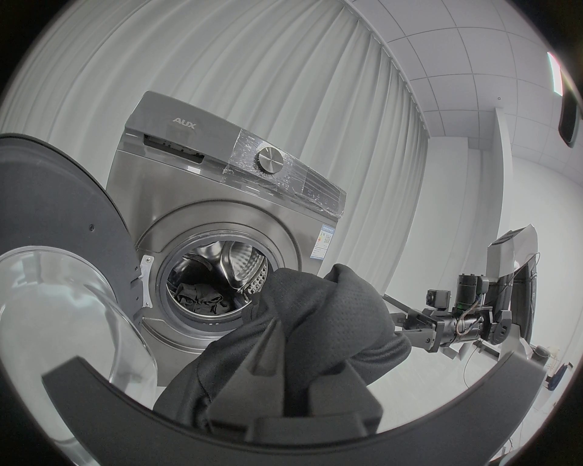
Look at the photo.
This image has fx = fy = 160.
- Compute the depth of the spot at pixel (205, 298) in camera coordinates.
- 485 millimeters
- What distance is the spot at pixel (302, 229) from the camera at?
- 433 millimeters
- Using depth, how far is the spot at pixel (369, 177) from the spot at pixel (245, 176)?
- 1209 millimeters
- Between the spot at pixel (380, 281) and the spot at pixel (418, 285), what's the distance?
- 603 millimeters
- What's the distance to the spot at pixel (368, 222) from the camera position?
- 1343 millimeters
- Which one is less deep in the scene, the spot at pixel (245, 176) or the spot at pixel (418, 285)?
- the spot at pixel (245, 176)
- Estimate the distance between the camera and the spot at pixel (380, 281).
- 1952 millimeters
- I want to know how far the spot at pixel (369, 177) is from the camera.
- 1188 millimeters
